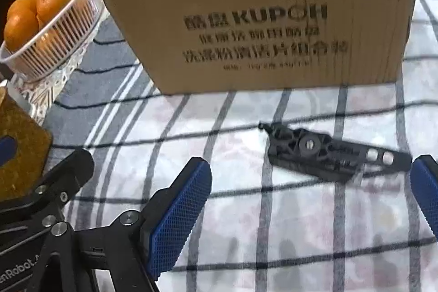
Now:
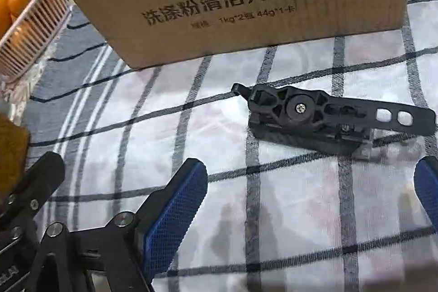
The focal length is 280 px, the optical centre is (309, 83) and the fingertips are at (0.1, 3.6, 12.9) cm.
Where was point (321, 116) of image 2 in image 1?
[325, 152]
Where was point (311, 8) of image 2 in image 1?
[323, 65]
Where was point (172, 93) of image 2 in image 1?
[200, 120]
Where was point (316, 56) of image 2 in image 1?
[323, 102]
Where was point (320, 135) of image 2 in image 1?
[322, 166]
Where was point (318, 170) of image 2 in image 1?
[319, 193]
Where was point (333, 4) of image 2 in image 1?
[341, 63]
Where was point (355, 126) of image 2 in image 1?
[350, 161]
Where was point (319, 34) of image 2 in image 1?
[326, 84]
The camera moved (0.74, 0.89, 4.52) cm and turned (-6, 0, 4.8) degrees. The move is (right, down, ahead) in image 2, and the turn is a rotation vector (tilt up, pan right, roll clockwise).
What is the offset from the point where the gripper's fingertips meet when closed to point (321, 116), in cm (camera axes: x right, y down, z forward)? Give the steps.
Same point in image 1: (325, 152)
Lens distortion: small
With the camera's turn undone = (325, 152) rotated by (6, 0, -4.8) degrees = (329, 120)
Disparity in x = 329 − 321 = 8 px, too small to triangulate
Depth ≈ 14.0 cm
Right of the camera = (x − centre x) × depth ÷ focal length = (321 − 309) × 14.0 ÷ 280 = 0.6 cm
Down from the camera = (y − centre y) × depth ÷ focal length = (116 − 83) × 14.0 ÷ 280 = 1.6 cm
Offset = (right, down, depth) − fingertips = (0.6, 1.6, 14.0) − (0.1, 3.6, 12.9) = (0.5, -2.0, 1.1) cm
Between the fingers? no
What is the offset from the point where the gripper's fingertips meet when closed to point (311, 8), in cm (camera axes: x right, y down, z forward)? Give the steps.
Same point in image 1: (323, 65)
Lens distortion: small
With the camera's turn undone = (323, 65) rotated by (6, 0, -4.8) degrees = (320, 34)
Disparity in y = 34 − 8 = 26 px
Pixels from centre = 34 − 83 = -49 px
Depth = (focal length × move down − pixels from centre × move ahead) ÷ disparity = (280 × 0.89 − (-49) × 4.52) ÷ 26 = (249.2 − (-221.48)) ÷ 26 = 470.68 ÷ 26 = 18.1 cm
Right of the camera = (x − centre x) × depth ÷ focal length = (311 − 309) × 18.1 ÷ 280 = 0.1 cm
Down from the camera = (y − centre y) × depth ÷ focal length = (8 − 83) × 18.1 ÷ 280 = -4.8 cm
Offset = (right, down, depth) − fingertips = (0.1, -4.8, 18.1) − (0.1, 3.6, 12.9) = (0.0, -8.4, 5.2) cm
Between the fingers? no
